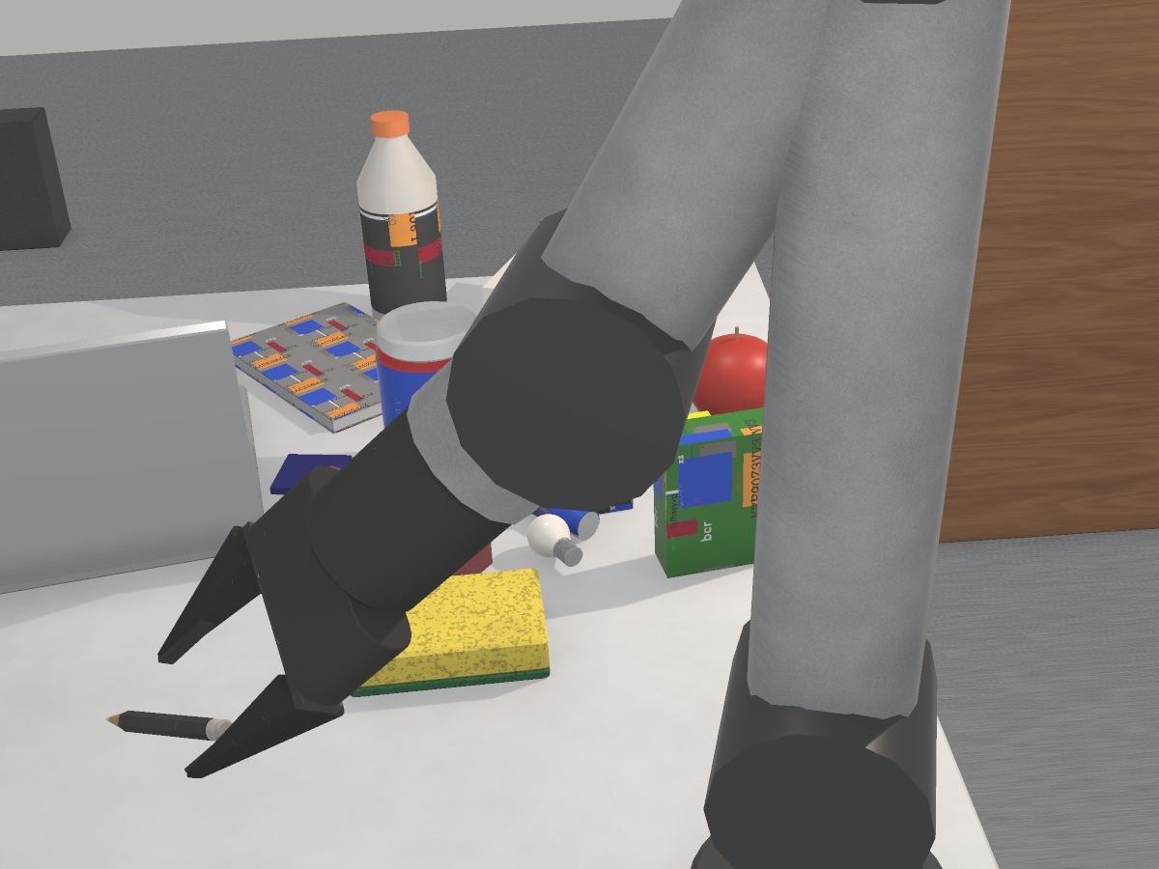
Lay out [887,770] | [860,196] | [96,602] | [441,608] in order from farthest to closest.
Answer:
[96,602] → [441,608] → [887,770] → [860,196]

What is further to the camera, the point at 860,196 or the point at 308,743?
the point at 308,743

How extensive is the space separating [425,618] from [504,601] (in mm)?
47

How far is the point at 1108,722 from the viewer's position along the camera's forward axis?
2.047 metres

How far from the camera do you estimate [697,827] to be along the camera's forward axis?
75.2 centimetres

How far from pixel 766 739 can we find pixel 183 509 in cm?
48.5

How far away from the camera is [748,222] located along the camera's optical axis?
512 millimetres

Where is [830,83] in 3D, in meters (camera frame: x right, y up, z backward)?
(0.077, 0.108, -0.465)

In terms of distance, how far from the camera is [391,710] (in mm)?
841

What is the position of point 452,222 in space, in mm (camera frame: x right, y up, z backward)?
(-317, 528, -3766)

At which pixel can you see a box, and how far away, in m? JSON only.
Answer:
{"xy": [710, 495], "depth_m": 0.917}

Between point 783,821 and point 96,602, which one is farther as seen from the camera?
point 96,602

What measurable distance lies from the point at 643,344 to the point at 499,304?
0.054 meters

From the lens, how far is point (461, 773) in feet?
2.603

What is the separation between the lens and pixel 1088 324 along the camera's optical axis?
2256 millimetres

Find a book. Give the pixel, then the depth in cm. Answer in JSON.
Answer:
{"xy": [319, 365], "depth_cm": 119.4}

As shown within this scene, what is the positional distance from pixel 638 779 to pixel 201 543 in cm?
34.7

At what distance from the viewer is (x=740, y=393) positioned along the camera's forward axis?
1063mm

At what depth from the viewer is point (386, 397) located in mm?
1010
